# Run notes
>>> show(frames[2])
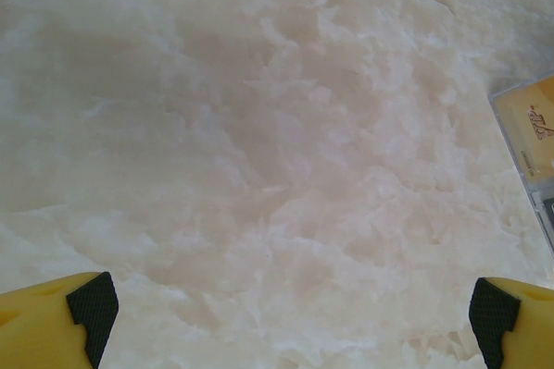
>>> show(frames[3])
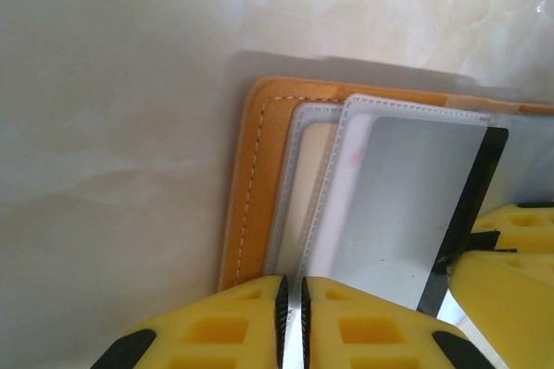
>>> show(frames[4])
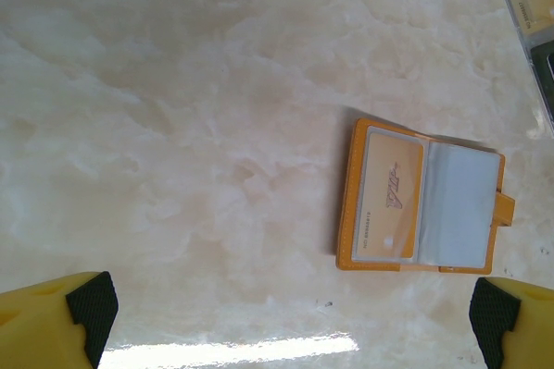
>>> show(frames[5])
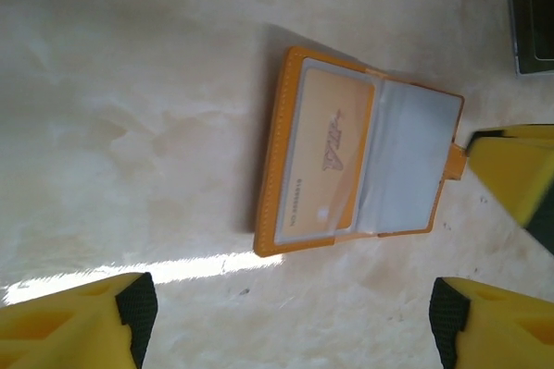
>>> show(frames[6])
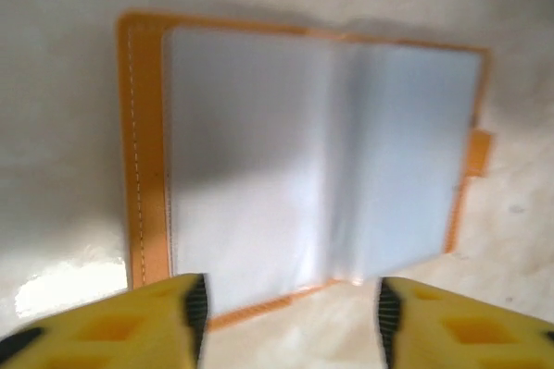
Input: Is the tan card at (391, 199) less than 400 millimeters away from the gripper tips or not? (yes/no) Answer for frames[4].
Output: yes
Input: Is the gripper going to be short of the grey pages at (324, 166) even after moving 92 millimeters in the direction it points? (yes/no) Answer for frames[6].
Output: no
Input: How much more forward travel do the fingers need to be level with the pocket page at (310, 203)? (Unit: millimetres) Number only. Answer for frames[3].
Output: 8
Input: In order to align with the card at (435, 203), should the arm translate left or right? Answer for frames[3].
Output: right
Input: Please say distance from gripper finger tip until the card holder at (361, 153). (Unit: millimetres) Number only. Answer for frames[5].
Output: 130
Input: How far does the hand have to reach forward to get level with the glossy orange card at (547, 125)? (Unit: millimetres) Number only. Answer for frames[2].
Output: 242
